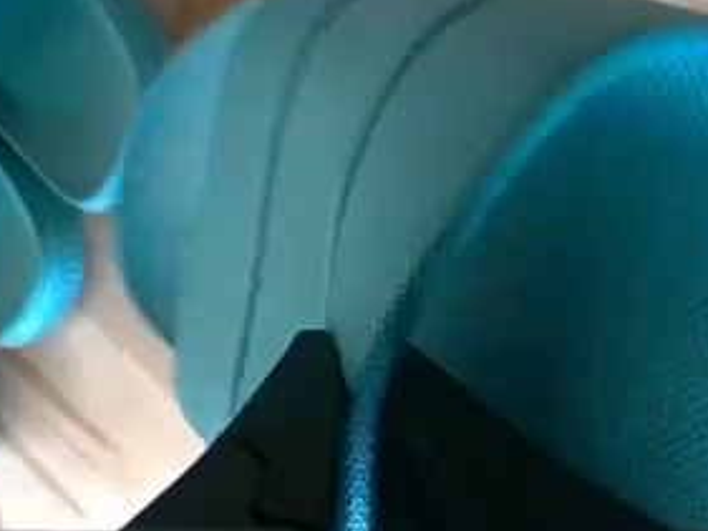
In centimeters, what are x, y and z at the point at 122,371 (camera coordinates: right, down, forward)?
(-10.4, 4.7, 36.0)

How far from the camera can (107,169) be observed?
1.007 ft

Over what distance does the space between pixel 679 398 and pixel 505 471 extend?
6.1 centimetres

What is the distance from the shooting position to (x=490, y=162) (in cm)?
8.5

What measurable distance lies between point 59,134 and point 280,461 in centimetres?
28.7

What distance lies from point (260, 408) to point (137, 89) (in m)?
0.242

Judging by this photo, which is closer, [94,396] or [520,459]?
[520,459]

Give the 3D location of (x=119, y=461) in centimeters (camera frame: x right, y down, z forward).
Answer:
(-10.7, 8.9, 36.8)

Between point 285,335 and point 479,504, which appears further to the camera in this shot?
point 285,335

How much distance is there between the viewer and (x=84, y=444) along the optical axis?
379 mm

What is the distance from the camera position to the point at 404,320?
0.089 metres

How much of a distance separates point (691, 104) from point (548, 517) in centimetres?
7.5

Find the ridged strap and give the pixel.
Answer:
[336,152]

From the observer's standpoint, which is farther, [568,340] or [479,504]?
[568,340]

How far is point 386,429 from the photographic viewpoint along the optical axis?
0.086 meters

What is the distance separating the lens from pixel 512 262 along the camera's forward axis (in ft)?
0.404

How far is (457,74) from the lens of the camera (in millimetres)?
95

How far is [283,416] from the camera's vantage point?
79mm
